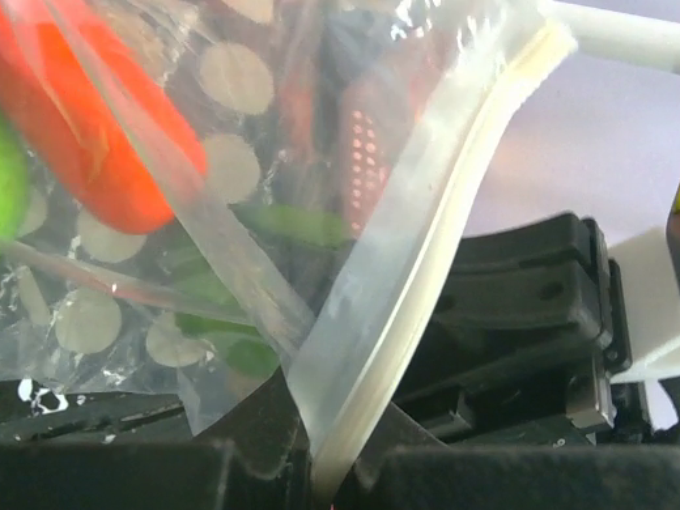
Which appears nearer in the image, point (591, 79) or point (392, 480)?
point (392, 480)

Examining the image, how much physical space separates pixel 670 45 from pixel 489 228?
48.6 centimetres

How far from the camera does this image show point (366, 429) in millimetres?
85

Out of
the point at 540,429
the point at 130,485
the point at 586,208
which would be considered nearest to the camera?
the point at 130,485

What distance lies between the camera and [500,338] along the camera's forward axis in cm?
16.8

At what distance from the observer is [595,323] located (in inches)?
6.25

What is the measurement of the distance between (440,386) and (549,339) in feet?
0.13

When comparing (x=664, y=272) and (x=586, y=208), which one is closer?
(x=664, y=272)

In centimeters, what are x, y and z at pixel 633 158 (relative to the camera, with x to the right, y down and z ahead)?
(37.5, -12.2, 72.9)

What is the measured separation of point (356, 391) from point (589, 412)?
95mm

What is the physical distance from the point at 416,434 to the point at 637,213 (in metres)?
0.74

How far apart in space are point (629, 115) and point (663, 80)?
0.185ft

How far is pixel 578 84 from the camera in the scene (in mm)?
759

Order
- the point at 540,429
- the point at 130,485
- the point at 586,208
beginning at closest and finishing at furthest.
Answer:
the point at 130,485, the point at 540,429, the point at 586,208

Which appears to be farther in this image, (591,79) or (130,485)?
(591,79)

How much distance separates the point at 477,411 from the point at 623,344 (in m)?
0.05

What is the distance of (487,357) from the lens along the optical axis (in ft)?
0.57

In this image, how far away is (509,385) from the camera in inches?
6.99

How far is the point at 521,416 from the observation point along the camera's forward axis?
177mm

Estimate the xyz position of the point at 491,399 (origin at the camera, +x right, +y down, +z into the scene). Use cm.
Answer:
(4.9, 4.7, 18.3)

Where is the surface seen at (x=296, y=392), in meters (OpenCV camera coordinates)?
(-0.008, 0.025, 0.101)

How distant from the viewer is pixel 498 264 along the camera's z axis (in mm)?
182

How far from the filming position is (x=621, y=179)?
732 millimetres
